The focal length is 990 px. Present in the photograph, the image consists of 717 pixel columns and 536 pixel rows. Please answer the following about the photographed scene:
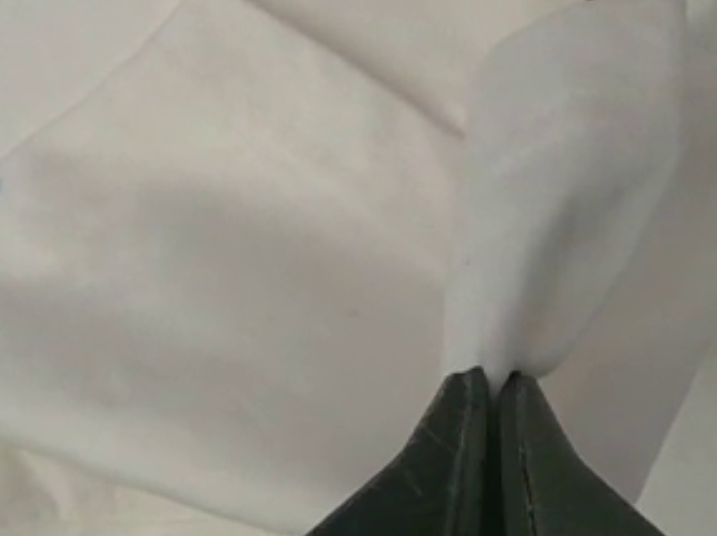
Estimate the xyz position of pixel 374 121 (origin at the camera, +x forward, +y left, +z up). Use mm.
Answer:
(232, -4, 34)

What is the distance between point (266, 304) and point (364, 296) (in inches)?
1.13

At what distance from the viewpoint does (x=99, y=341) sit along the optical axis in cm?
28.3

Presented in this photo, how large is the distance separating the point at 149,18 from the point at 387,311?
0.316ft

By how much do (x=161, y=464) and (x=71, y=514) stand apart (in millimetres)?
60

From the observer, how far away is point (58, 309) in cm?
29.1

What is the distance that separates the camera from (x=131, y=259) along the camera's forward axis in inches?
10.87

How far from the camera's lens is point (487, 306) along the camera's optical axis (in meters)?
0.16

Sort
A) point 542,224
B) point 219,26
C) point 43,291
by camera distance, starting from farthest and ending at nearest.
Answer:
point 43,291
point 219,26
point 542,224

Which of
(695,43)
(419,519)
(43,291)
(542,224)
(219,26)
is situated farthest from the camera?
(43,291)

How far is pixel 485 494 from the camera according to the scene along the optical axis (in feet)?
0.33

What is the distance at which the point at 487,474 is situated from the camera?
0.344 ft

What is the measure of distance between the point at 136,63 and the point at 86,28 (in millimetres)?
18

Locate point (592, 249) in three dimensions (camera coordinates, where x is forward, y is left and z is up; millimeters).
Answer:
(157, -38, 3)

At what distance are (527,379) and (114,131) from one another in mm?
169

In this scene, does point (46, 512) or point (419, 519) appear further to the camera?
point (46, 512)

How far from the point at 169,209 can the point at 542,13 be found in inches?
4.49

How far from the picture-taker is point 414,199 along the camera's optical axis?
229 mm

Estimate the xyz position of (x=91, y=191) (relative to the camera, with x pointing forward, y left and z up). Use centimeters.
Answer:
(28.2, 7.2, 2.1)

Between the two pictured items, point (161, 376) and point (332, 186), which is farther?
point (161, 376)

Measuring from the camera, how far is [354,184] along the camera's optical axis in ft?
0.78

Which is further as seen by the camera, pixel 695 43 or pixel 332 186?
pixel 332 186

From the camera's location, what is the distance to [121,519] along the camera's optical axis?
30.3cm
